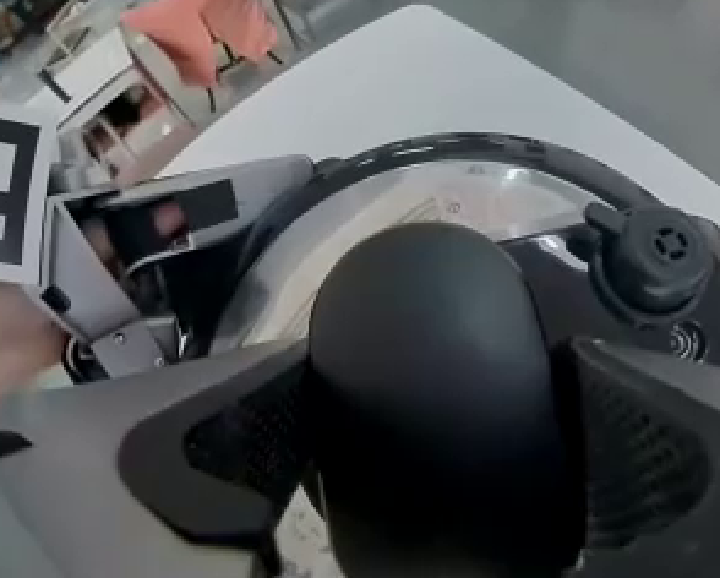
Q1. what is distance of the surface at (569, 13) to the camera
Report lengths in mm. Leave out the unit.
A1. 1300

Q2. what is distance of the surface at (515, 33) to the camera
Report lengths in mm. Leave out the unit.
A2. 1363

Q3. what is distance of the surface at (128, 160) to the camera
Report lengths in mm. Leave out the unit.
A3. 1799

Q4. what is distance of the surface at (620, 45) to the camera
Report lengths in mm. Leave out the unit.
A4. 1189

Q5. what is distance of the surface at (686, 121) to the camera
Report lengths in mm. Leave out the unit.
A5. 1033

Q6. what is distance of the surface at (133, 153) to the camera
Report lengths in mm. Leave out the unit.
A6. 1799

